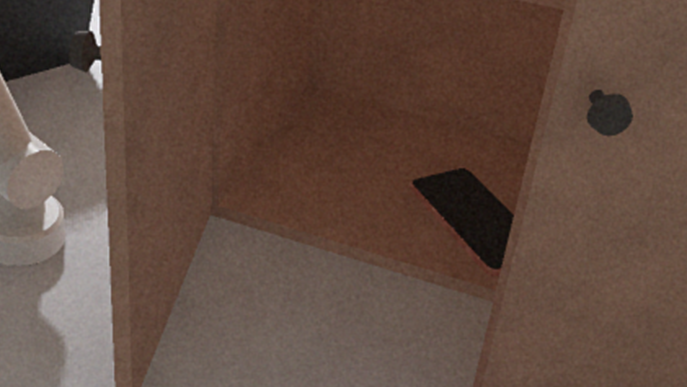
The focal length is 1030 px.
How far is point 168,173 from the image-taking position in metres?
0.808

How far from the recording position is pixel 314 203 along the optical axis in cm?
103.4

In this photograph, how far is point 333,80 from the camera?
119.4cm

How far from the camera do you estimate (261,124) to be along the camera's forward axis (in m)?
1.079

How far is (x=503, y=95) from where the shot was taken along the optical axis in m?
1.133

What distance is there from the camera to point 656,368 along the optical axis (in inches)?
33.83

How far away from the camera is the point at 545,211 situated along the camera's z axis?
28.68 inches

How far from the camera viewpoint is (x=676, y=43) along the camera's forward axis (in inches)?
26.04
